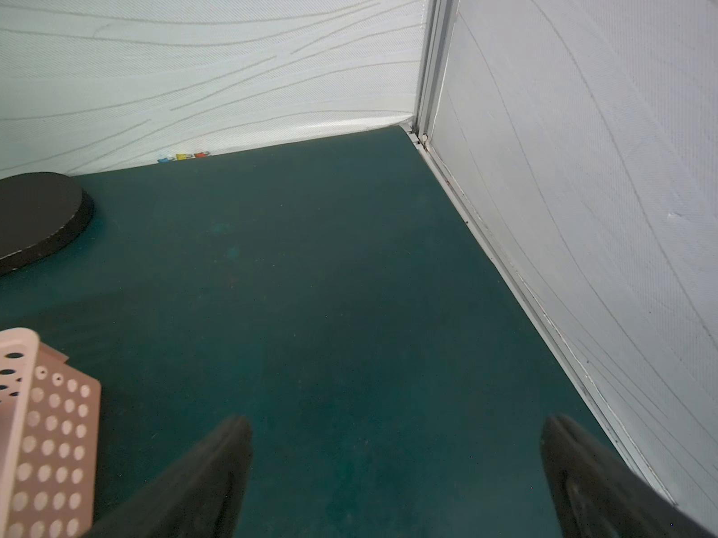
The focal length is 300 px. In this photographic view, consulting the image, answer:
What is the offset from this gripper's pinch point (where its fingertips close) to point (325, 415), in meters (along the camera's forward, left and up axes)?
(0.190, 0.040, -0.077)

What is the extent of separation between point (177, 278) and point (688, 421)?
1.703 feet

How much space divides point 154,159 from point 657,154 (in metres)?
0.595

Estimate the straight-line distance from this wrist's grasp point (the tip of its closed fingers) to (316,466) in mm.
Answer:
206

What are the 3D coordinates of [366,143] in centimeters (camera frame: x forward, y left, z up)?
(50.7, -1.7, 19.8)

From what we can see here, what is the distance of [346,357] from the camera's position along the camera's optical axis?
0.315 m

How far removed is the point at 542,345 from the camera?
0.324 meters

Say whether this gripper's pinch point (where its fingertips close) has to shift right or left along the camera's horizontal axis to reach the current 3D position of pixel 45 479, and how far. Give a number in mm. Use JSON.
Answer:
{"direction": "left", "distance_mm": 201}

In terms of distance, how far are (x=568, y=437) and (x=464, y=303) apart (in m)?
0.282

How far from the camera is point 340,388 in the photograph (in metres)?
0.298

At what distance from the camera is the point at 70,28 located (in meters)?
0.351

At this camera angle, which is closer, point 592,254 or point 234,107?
point 592,254

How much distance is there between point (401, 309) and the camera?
345 millimetres

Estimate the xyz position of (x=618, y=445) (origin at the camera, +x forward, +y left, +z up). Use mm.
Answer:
(273, -255, -162)

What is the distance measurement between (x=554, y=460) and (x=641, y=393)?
303 mm

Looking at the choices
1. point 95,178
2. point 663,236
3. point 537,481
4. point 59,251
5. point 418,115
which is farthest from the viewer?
point 418,115

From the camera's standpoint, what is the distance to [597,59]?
24.1cm

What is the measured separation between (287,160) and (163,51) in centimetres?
17.7

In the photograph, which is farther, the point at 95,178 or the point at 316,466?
the point at 95,178

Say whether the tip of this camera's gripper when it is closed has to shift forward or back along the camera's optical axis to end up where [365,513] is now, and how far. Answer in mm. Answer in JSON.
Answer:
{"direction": "forward", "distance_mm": 152}

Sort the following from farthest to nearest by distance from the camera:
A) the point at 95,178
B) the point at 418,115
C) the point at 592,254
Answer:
the point at 418,115, the point at 95,178, the point at 592,254

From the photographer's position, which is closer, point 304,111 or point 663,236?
point 663,236

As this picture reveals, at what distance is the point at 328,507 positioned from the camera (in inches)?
9.84

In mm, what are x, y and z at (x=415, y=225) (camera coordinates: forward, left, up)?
(413, -81, 57)

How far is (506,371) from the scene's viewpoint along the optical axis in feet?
1.011

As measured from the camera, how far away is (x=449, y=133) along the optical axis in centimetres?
48.7

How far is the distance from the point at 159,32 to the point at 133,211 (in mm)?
197
